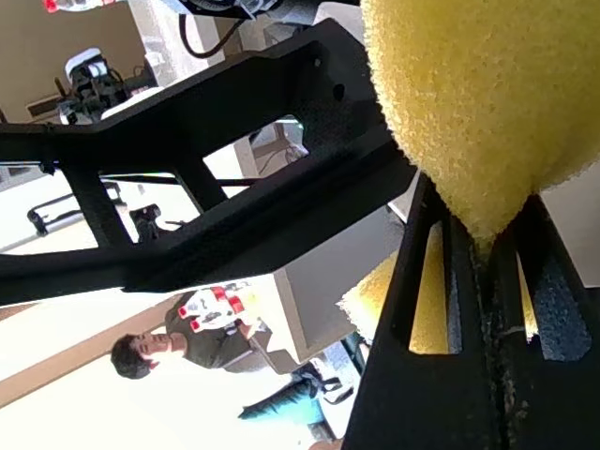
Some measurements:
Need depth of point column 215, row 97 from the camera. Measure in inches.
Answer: 11.4 in
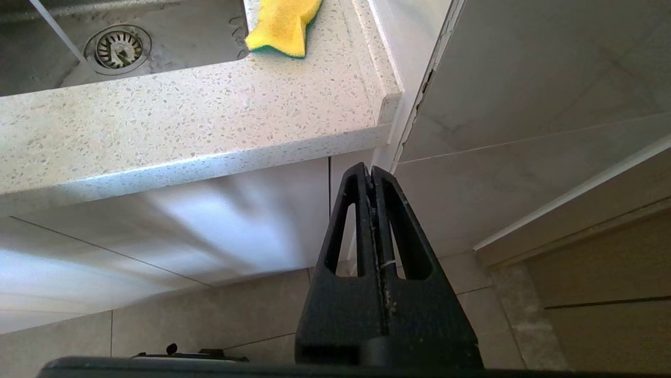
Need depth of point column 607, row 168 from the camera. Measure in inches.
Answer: 23.9 in
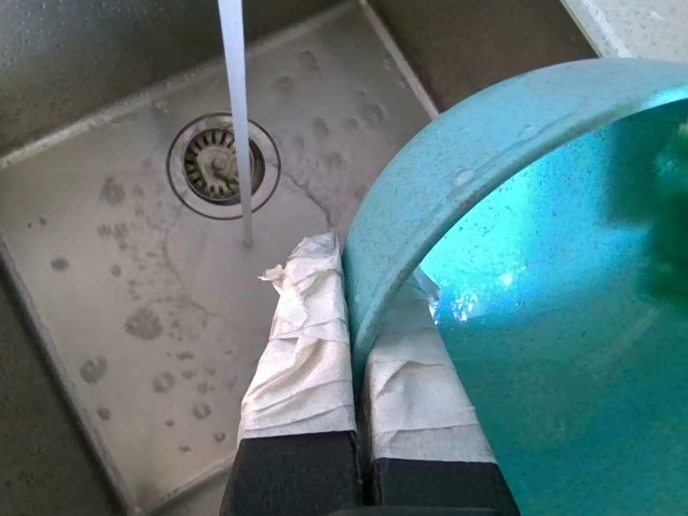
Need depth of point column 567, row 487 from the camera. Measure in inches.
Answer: 6.8 in
